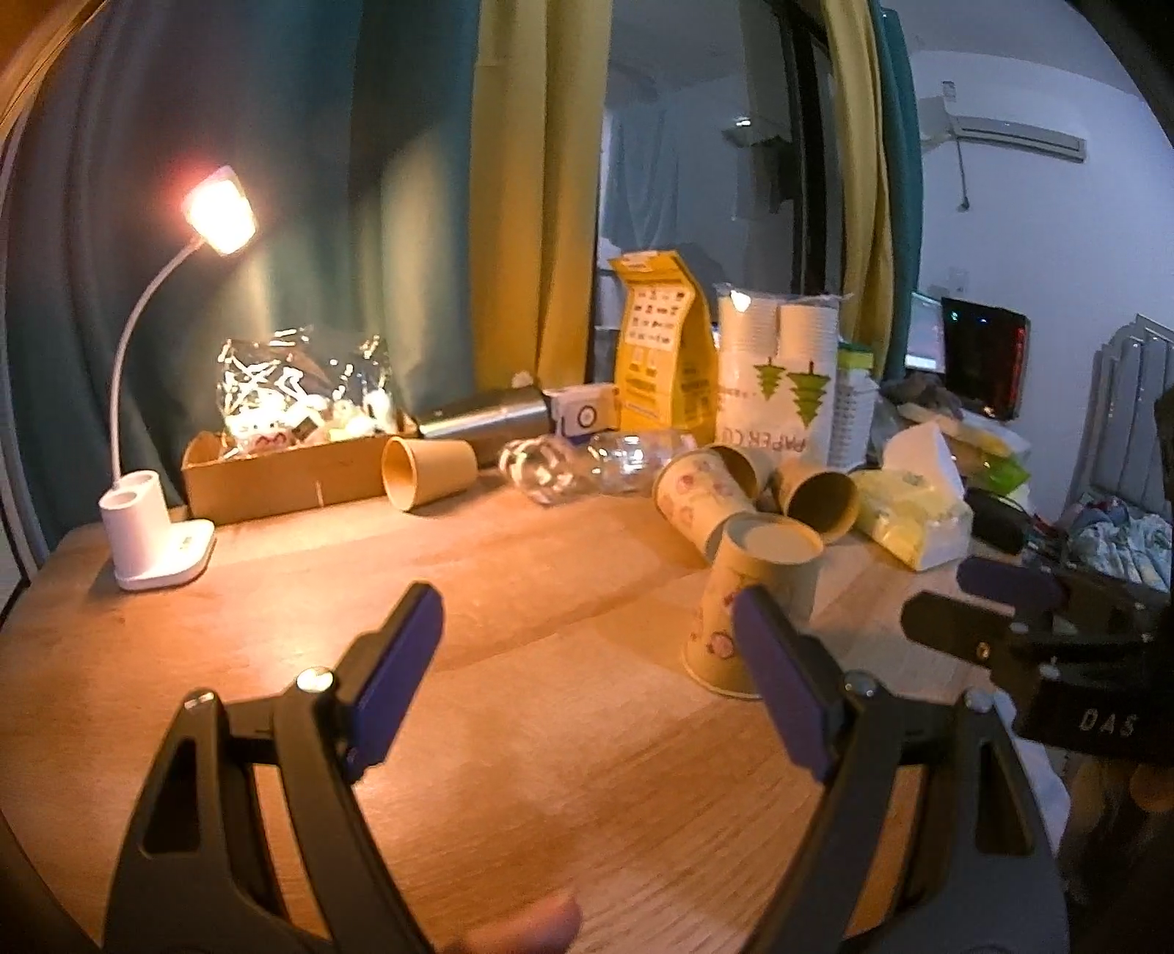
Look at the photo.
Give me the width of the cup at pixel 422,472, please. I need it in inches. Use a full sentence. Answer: From the image, the width of the cup at pixel 422,472 is estimated at 2.3 inches.
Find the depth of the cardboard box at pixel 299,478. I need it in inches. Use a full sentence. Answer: Along the camera's viewing axis, the cardboard box at pixel 299,478 is 14.7 inches out.
